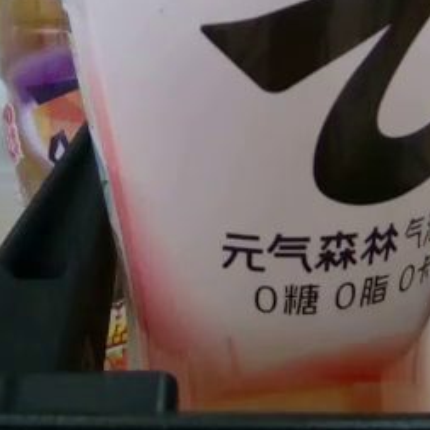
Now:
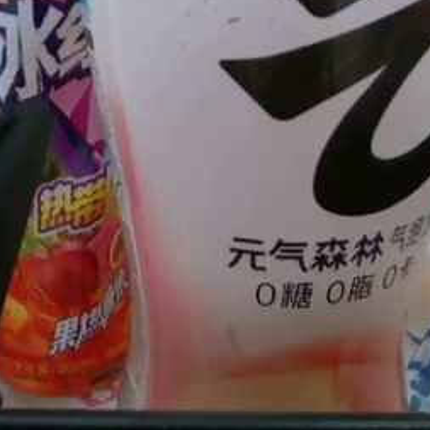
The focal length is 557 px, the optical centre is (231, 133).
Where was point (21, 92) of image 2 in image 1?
hidden
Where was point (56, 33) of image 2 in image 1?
hidden
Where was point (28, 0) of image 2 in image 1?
hidden
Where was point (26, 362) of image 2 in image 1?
out of view
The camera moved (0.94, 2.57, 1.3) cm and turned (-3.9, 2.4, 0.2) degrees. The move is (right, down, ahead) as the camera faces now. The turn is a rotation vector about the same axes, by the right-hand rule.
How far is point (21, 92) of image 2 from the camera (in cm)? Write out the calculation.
Same point in image 1: hidden, so can't triangulate
Depth by eye ~ 14.5 cm
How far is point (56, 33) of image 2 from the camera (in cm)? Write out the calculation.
Same point in image 1: hidden, so can't triangulate
Depth by eye ~ 14.1 cm
